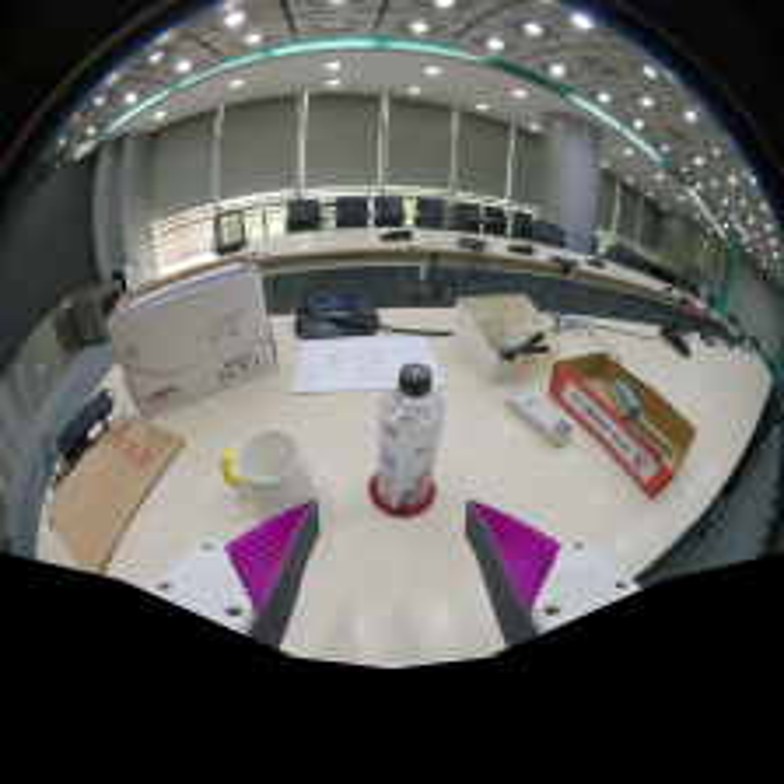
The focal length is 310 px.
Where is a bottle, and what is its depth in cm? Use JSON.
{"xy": [411, 414], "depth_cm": 28.1}
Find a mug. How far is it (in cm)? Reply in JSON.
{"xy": [274, 484], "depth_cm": 30.3}
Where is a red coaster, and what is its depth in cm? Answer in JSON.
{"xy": [376, 498], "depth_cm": 38.5}
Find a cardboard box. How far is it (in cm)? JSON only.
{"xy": [484, 323], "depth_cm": 65.1}
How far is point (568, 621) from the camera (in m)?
0.052
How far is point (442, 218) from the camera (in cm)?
435.2
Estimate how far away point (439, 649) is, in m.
0.225
